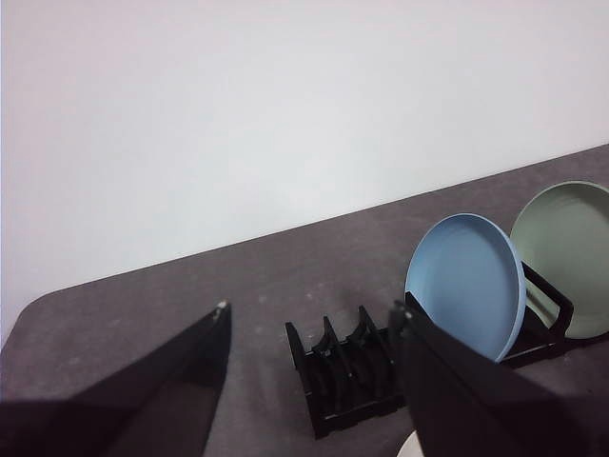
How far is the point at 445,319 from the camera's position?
0.568m

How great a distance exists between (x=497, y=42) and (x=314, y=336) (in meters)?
0.642

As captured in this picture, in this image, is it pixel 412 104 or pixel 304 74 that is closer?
pixel 304 74

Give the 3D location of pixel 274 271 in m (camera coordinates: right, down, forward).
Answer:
(-0.068, 0.078, 0.793)

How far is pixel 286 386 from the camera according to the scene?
57.8 centimetres

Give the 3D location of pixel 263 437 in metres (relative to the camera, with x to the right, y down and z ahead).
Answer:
(-0.058, 0.249, 0.520)

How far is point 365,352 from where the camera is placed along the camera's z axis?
573mm

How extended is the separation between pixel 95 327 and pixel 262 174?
15.65 inches

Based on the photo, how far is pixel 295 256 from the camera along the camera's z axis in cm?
82.5

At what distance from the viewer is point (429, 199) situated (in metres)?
0.933

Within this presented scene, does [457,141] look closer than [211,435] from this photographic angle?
No

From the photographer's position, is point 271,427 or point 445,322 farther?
point 445,322

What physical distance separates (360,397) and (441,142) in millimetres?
579

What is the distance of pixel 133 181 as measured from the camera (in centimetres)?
78.9

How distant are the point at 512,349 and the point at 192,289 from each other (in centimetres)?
52.6

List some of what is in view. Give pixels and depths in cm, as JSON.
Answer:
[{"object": "sage-green plate", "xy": [571, 248], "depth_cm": 57.5}, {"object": "rack", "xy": [343, 381], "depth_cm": 54.5}]

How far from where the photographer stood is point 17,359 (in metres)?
0.694

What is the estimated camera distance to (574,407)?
56mm
